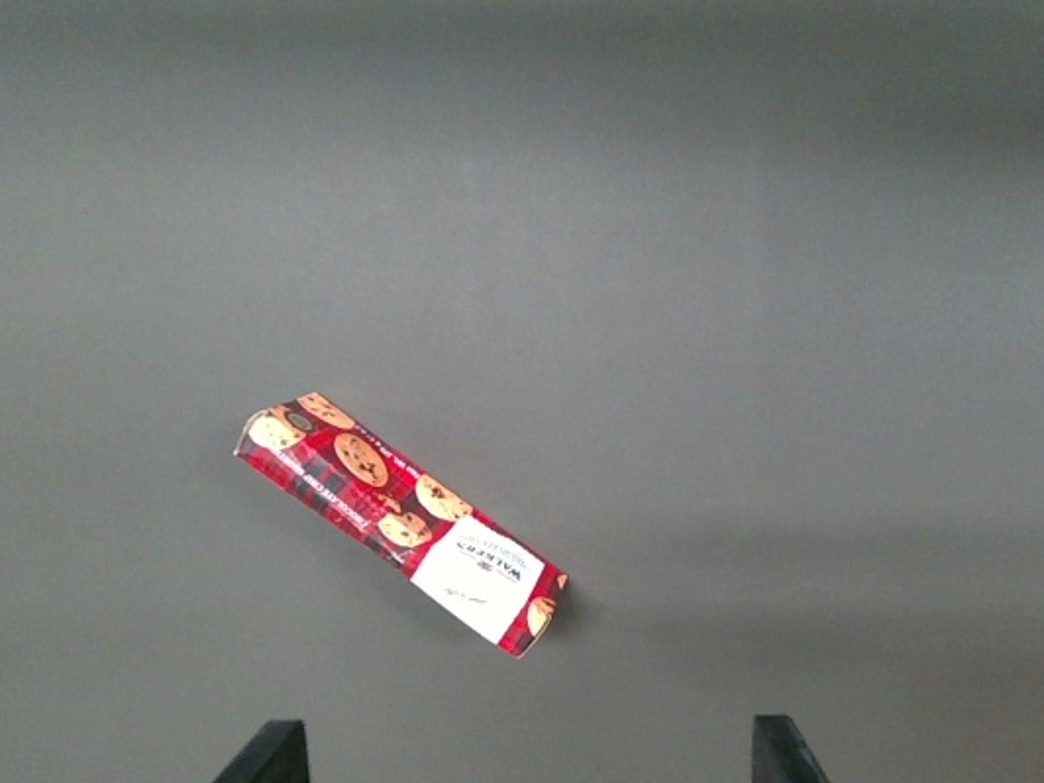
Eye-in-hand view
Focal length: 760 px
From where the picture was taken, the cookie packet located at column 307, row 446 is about 49 cm away.
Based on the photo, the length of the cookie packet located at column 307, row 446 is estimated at 23 cm.
